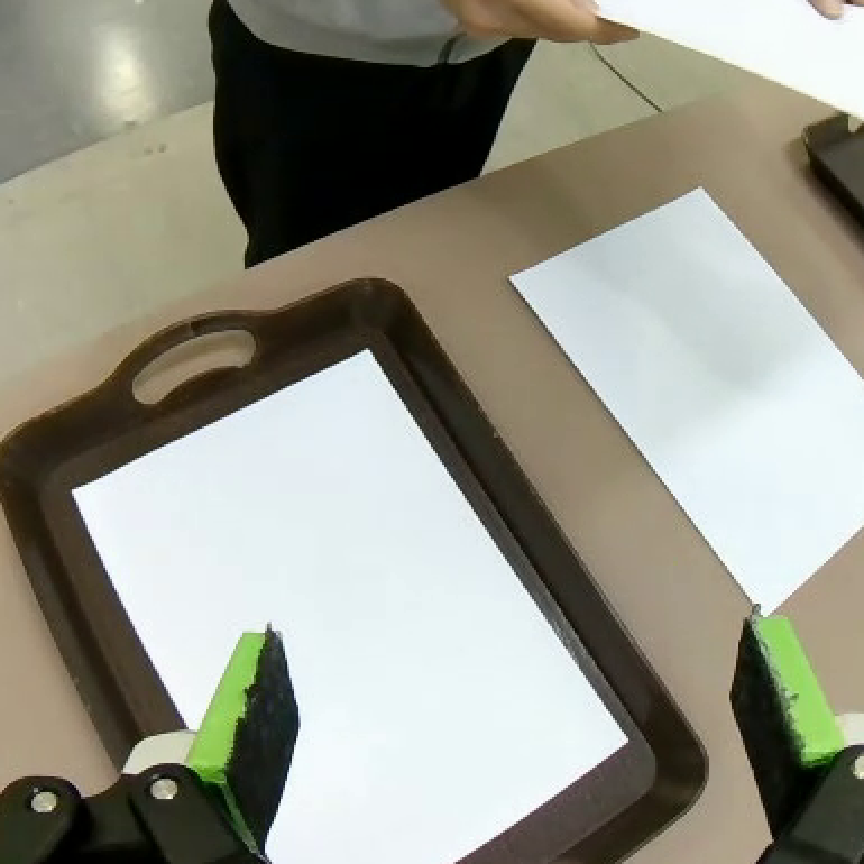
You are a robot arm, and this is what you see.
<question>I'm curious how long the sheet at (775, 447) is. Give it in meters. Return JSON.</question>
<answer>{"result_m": 0.294}</answer>
